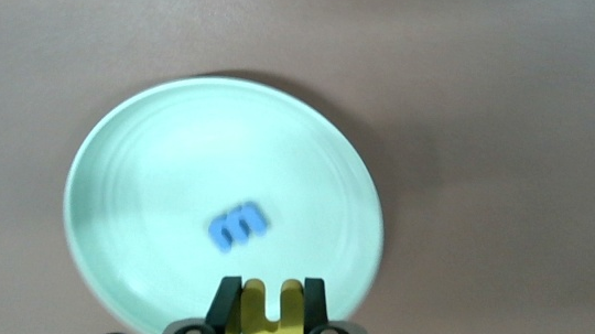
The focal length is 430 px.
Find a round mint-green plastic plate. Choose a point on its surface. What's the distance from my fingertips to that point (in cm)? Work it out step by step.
Where the fingertips would meet: pixel (271, 315), depth ≈ 16.4 cm
Round mint-green plastic plate: pixel (198, 148), depth ≈ 26.9 cm
Ahead = object depth − fingertip depth = 26.9 − 16.4 = 10.5 cm
Right of the fingertips ≈ -5.3 cm
Down from the fingertips ≈ -6.6 cm
Distance = √(ahead² + right² + down²) = √(10.5² + (-5.3)² + (-6.6)²) = 13.5 cm
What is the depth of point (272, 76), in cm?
25.8
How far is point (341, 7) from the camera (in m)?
0.24
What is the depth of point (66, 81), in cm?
26.4
